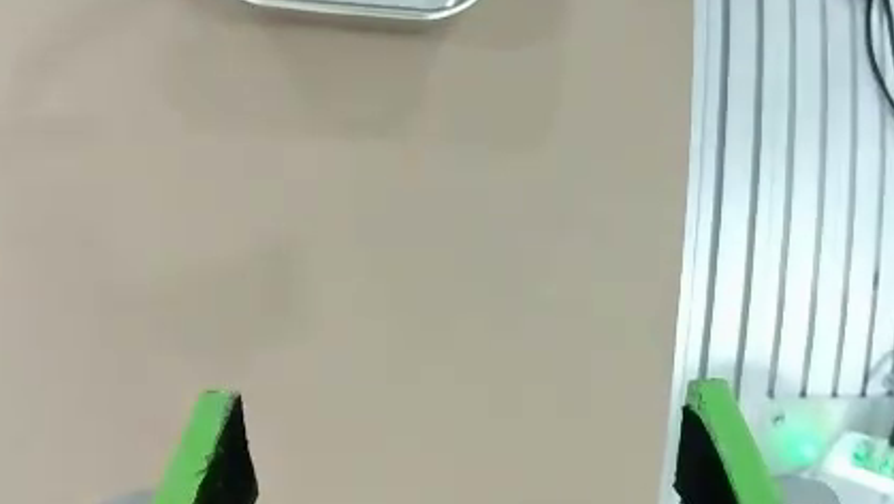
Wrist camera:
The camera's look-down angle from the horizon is 84 deg.
